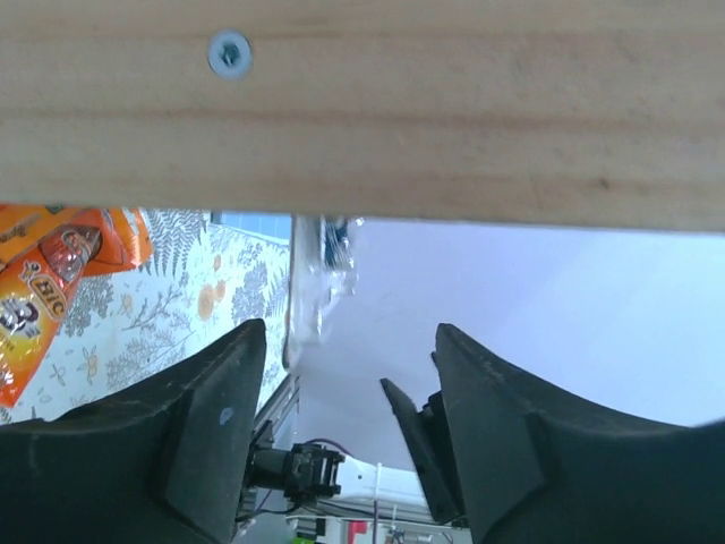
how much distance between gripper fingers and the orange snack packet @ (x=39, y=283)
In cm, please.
21.3 cm
